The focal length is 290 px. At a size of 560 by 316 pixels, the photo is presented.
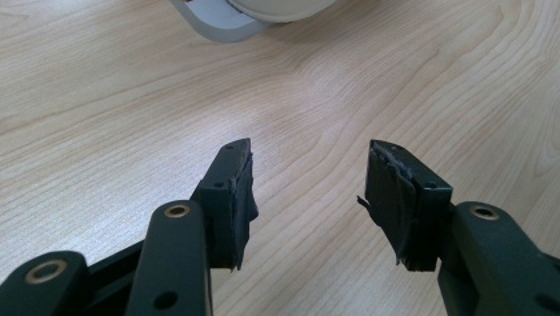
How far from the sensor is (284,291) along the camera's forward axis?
14.6cm

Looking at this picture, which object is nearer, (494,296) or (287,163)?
(494,296)

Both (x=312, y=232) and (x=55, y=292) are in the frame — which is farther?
(x=312, y=232)

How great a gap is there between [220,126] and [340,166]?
0.078m

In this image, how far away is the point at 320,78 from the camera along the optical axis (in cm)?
20.4

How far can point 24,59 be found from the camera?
0.496ft

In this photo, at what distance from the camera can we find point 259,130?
0.175 m

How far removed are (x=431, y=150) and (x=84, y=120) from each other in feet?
0.720

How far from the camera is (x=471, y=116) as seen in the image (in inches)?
9.24

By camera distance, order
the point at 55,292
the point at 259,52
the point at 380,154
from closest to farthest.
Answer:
the point at 55,292
the point at 380,154
the point at 259,52

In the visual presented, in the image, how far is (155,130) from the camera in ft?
0.516

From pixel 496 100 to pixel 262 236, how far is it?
0.793 ft

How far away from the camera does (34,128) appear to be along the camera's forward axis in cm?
14.1

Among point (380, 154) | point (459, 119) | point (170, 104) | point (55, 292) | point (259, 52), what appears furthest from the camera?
point (459, 119)

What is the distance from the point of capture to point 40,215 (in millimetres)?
129

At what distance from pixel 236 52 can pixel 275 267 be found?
0.135 meters

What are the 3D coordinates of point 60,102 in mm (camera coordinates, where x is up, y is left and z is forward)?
(29, 113, 149)

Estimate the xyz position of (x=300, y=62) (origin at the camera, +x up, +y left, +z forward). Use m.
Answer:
(0.068, -0.015, 0.204)

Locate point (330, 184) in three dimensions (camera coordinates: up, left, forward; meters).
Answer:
(-0.016, -0.030, 0.175)

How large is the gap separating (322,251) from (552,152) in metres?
0.239

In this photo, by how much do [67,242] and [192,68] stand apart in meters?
0.113

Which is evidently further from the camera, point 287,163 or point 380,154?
point 287,163

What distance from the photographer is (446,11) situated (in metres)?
0.281
